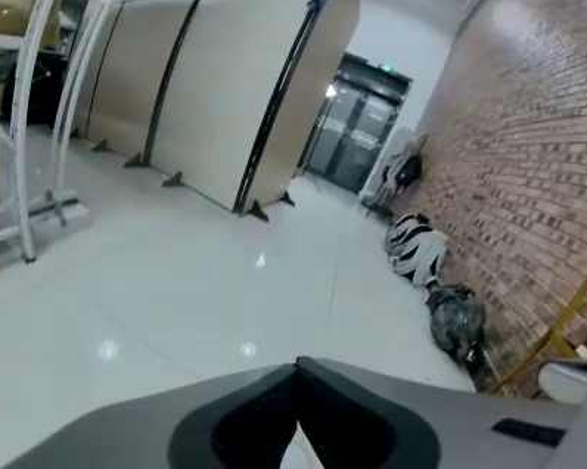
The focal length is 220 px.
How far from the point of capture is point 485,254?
3.567 ft

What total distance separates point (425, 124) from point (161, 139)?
14.968 ft

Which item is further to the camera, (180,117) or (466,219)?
(466,219)

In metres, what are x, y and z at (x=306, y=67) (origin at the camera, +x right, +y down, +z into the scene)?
(0.070, -0.940, 1.093)

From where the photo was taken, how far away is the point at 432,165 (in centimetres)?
260.8

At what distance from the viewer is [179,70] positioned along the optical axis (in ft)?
3.90

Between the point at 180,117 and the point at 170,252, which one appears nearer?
the point at 170,252

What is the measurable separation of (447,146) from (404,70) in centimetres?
343.1

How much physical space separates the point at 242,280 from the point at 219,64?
1.23 m

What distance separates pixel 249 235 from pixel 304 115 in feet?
3.15

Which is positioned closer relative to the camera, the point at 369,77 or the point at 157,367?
the point at 157,367

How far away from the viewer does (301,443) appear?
1.161 feet

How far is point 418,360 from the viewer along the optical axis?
2.425ft

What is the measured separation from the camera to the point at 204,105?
3.886 ft

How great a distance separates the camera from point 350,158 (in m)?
5.37

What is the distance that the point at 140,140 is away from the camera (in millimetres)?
1388

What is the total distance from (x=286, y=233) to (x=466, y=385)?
1.22 metres

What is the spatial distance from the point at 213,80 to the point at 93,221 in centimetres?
100.0

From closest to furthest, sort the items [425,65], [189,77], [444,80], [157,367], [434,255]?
[157,367] < [189,77] < [434,255] < [444,80] < [425,65]

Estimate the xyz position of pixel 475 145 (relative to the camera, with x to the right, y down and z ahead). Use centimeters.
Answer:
(170.9, -87.2, 169.2)

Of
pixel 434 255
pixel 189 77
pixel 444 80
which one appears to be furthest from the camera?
pixel 444 80

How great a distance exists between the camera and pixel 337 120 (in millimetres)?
5185

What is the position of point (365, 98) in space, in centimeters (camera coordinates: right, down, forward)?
(171.8, -333.2, 484.9)
